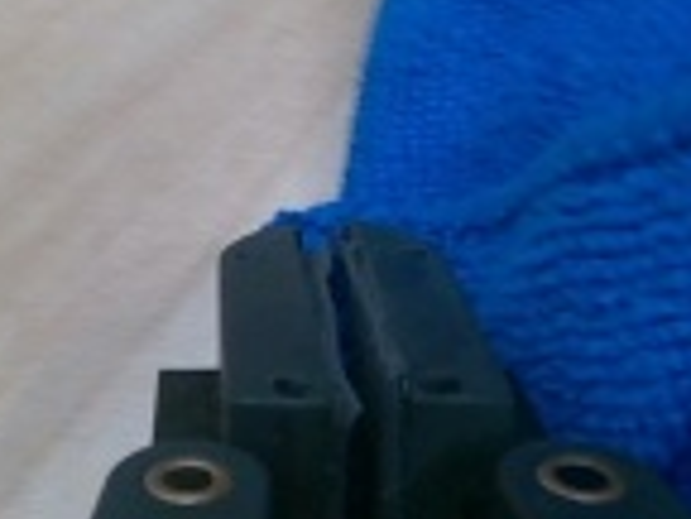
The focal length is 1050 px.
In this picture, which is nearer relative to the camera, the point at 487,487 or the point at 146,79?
the point at 487,487

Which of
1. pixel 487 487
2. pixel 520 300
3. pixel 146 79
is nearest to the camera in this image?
pixel 487 487

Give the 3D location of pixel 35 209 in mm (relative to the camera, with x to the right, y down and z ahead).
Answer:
(-39, -6, 127)

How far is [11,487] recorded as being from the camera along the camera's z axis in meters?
0.112

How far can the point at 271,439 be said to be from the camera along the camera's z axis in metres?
0.077

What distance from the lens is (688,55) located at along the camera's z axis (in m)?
0.116

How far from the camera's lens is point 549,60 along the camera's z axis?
0.121 meters

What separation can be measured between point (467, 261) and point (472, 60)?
0.030 m

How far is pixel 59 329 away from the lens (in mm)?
120

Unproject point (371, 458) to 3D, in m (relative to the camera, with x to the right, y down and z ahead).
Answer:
(0.002, 0.016, 0.082)

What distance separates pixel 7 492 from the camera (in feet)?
0.366

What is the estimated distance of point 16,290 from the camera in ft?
0.401

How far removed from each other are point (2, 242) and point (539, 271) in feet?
0.214

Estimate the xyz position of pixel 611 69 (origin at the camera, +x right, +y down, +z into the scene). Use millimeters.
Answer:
(28, -21, 117)

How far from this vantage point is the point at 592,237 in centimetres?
10.0

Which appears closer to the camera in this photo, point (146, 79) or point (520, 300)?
point (520, 300)

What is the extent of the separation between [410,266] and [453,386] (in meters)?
0.018

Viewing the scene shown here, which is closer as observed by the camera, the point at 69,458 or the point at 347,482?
the point at 347,482

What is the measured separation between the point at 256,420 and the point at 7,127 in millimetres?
74

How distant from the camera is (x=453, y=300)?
0.090 meters

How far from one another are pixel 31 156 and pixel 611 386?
77 millimetres

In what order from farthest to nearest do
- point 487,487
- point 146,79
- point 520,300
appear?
point 146,79
point 520,300
point 487,487

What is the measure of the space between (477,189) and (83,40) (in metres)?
0.061
